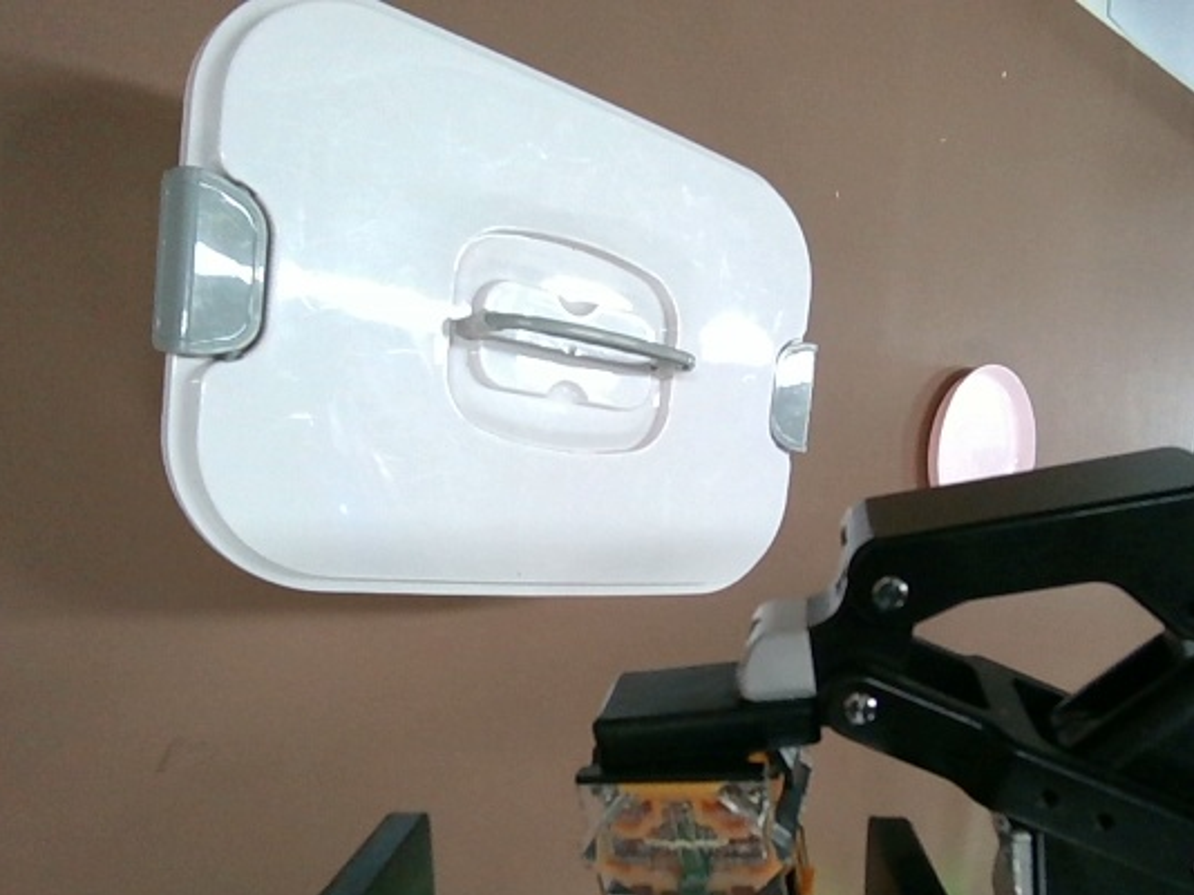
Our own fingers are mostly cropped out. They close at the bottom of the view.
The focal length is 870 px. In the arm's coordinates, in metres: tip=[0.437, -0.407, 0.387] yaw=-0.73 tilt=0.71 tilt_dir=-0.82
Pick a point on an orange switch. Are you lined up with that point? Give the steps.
Orange switch: pixel (685, 837)
Spot straight below the gripper: (648, 874)
Offset right in the image ≈ -0.010 m (measured parallel to the ground, though from here the point appears right of the landing spot)
Offset up in the image ≈ 0.020 m
Image right, in the arm's axes = (cos(yaw), sin(yaw)) = (cos(-0.73), sin(-0.73)) = (0.745, -0.667)
Image up, in the arm's axes = (-sin(yaw), cos(yaw)) = (0.667, 0.745)
Move = offset right × image right + offset up × image up = -0.010 × (0.745, -0.667) + 0.020 × (0.667, 0.745) = (0.006, 0.022) m
Target = tip + move = (0.437, -0.407) + (0.006, 0.022) = (0.443, -0.385) m
Distance to move = √(0.006² + 0.022²) = 0.023 m
Lined up (within 0.02 m)? 0.023 ≥ 0.02, so no
